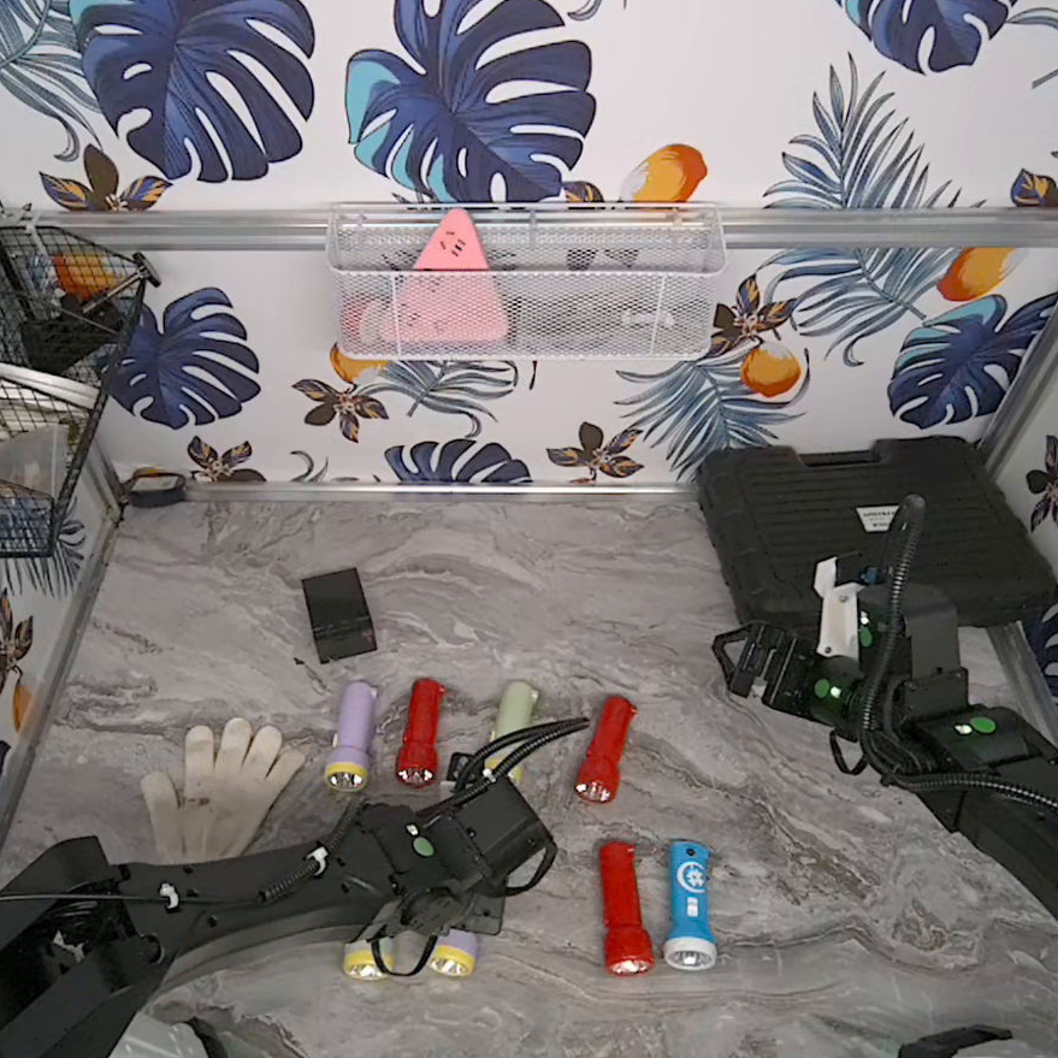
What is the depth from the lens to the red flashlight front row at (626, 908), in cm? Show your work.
Opposite edges: (617, 841), (634, 975)
Actual size ≈ 12.4 cm
Size in pixels = √((634 − 617)² + (975 − 841)²) = 135 px
Focal length ≈ 900 px
Distance = focal length × actual size ÷ size in pixels = 900 × 12.4 ÷ 135 = 82.7 cm
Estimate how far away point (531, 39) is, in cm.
82.0
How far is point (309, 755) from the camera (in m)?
0.987
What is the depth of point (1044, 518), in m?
1.110
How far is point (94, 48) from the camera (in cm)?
83.0
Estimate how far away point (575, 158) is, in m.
0.914
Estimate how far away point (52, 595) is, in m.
1.135
